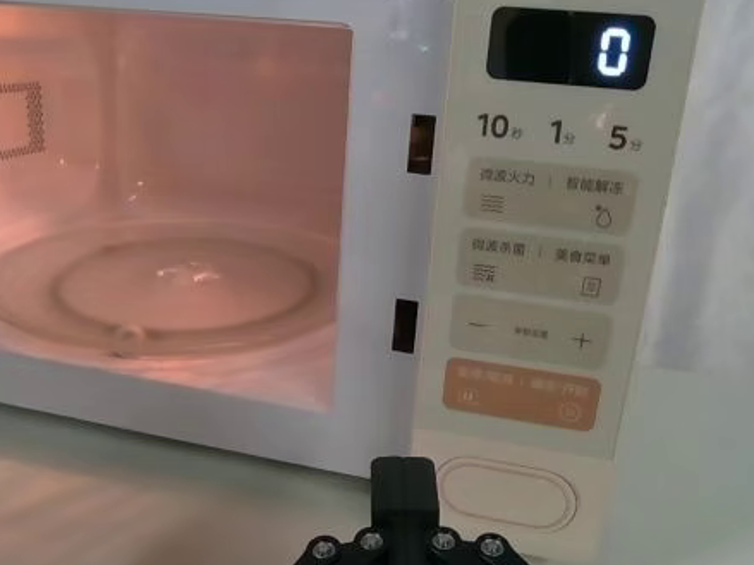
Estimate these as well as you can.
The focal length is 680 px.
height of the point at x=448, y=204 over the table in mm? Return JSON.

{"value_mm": 161}

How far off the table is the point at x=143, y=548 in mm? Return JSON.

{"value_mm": 0}

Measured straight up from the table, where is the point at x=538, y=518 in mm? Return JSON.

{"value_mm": 34}

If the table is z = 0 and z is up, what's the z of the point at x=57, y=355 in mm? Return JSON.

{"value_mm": 64}

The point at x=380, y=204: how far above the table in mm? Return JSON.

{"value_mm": 157}

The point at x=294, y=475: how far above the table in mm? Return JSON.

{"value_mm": 0}

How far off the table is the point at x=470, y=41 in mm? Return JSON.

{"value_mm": 219}

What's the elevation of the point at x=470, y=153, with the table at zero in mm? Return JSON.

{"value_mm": 181}

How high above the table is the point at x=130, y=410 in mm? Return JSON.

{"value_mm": 44}

